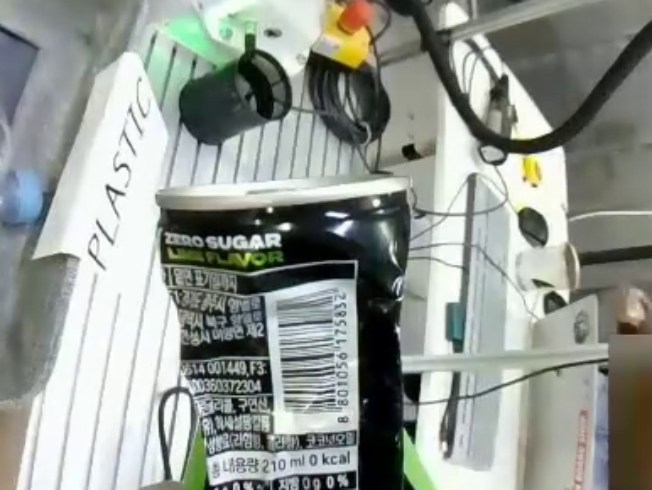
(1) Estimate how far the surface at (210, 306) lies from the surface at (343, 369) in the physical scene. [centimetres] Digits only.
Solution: 2.7
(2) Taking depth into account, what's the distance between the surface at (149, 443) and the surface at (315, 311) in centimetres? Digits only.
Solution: 49.7
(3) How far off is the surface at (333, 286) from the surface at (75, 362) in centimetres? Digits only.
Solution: 45.6
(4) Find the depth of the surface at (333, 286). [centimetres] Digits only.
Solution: 10.6
